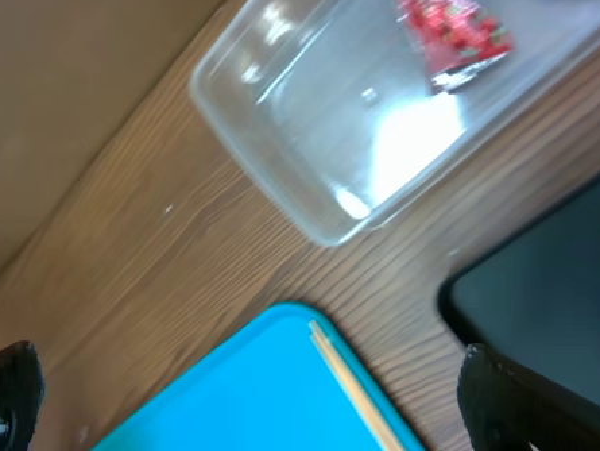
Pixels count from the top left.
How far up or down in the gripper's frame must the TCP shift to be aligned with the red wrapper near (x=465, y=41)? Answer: 0.047 metres up
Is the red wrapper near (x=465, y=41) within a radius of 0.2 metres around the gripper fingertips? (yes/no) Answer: no
